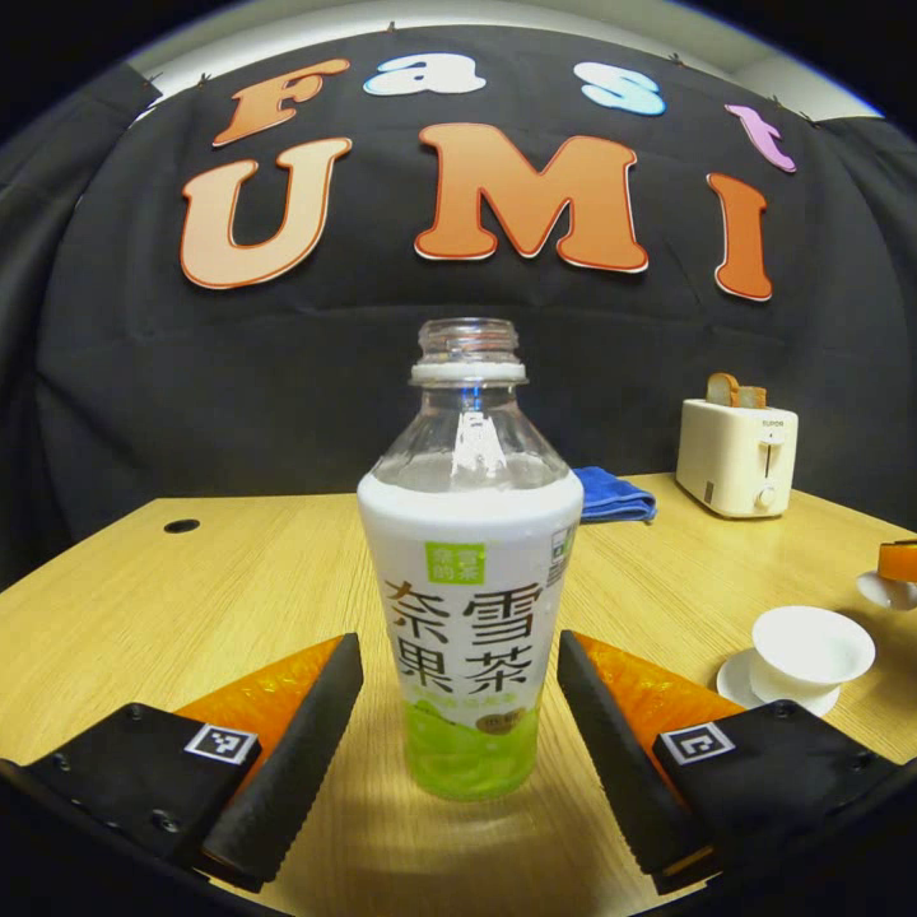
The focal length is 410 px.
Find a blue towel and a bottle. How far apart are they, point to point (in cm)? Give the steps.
Blue towel: at (614, 501), depth ~ 52.4 cm
Bottle: at (473, 492), depth ~ 8.8 cm
Offset in the image plane ~ 21.3 cm
Depth offset = 52.4 - 8.8 = 43.6 cm
Total distance = sqrt(offset in the image plane**2 + depth offset**2) = sqrt(21.3**2 + 43.6**2) = 48.5 cm
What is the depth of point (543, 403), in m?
0.639
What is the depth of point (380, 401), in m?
0.613
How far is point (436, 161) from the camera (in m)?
0.476
